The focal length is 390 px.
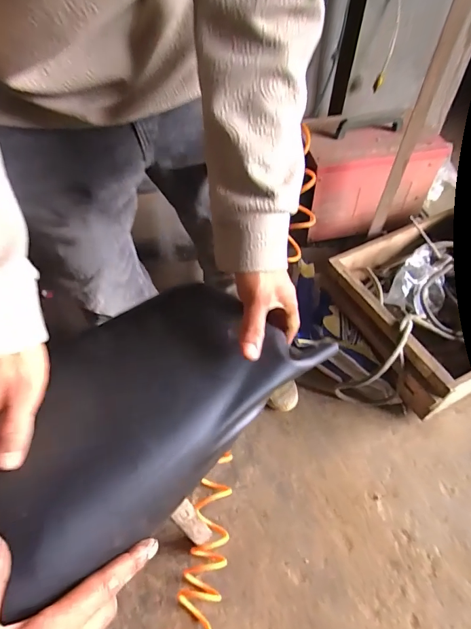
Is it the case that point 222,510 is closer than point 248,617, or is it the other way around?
point 248,617

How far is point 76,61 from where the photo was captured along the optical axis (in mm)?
327

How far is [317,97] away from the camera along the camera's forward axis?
108.1 centimetres

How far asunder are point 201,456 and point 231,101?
12.50 inches

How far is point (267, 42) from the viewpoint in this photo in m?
0.318

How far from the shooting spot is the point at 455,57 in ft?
3.726

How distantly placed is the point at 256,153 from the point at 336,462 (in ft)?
2.457

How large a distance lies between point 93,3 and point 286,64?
0.156 meters

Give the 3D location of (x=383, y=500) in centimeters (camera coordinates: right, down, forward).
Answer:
(32.0, 40.0, 83.2)

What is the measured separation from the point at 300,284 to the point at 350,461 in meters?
0.475

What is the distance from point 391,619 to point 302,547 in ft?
0.641

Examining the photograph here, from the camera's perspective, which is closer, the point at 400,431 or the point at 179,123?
the point at 179,123

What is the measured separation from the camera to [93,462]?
1.070 feet

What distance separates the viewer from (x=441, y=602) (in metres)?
0.738

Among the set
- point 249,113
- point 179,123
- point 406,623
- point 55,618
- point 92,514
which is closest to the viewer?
point 55,618

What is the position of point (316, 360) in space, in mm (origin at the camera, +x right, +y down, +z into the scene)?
(85, 48, 406)

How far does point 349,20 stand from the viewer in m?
0.981

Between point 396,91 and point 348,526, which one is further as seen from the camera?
point 396,91

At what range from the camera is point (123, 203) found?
545mm

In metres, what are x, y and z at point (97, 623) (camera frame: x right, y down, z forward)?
(-0.108, 0.241, 0.300)

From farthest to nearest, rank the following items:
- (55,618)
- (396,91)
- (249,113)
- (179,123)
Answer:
(396,91)
(179,123)
(249,113)
(55,618)

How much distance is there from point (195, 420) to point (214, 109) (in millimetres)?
275

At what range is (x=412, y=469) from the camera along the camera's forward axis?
0.867m
